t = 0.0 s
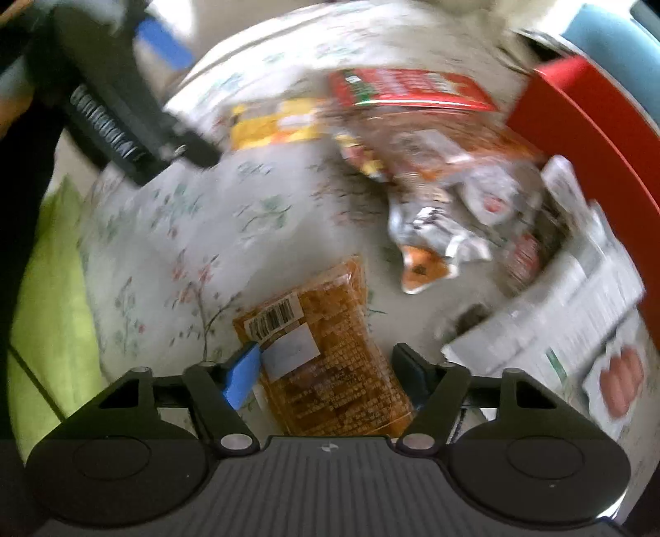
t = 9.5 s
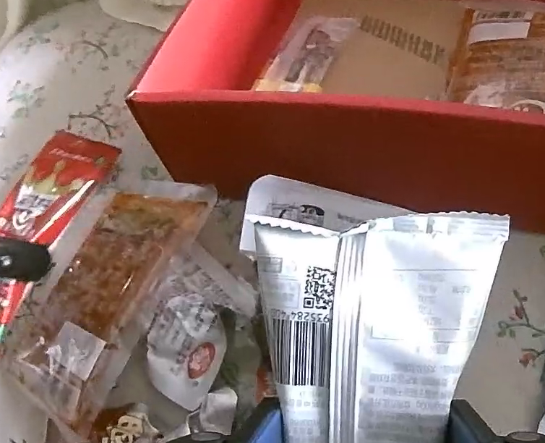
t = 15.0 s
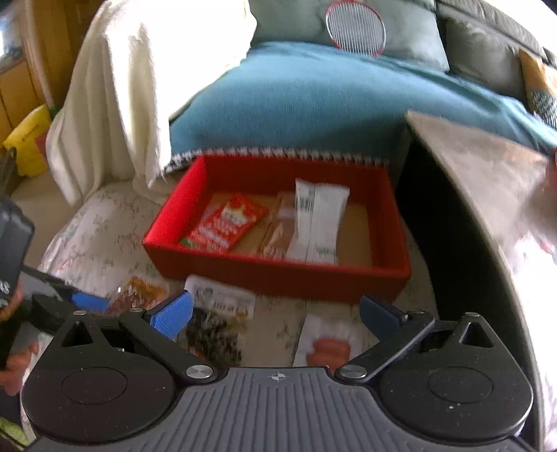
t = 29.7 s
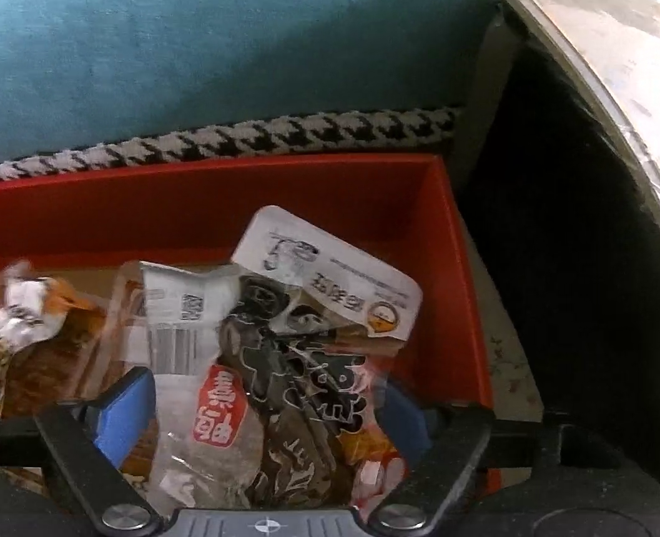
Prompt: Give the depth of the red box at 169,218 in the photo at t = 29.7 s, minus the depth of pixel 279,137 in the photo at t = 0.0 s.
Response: 3.2cm

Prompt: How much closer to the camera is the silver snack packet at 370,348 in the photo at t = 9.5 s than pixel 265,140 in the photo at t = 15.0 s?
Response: 24.7cm

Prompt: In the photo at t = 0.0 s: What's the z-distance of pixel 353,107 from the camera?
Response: 19.3cm

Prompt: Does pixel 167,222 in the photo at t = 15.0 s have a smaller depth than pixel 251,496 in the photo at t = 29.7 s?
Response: no

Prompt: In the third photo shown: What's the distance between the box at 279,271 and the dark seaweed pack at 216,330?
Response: 9.2cm

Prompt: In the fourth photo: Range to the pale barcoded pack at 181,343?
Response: 17.0cm

